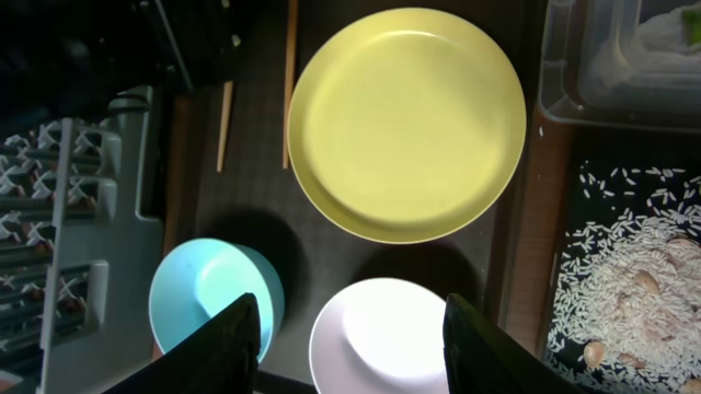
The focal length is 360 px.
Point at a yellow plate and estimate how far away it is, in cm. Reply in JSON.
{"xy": [408, 126], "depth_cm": 29.2}
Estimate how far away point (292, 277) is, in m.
0.318
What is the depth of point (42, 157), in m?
0.382
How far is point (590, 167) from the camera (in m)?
0.257
